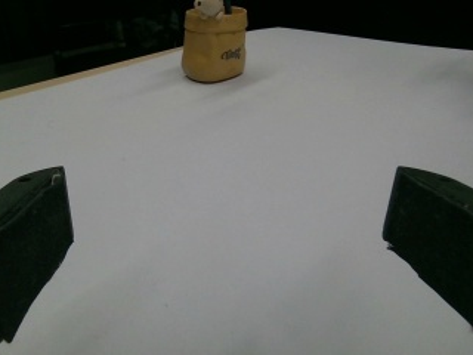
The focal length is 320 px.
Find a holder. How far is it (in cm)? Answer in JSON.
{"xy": [215, 45], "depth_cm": 37.9}
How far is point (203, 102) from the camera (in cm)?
35.4
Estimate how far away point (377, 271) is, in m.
0.163
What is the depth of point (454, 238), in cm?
7.1
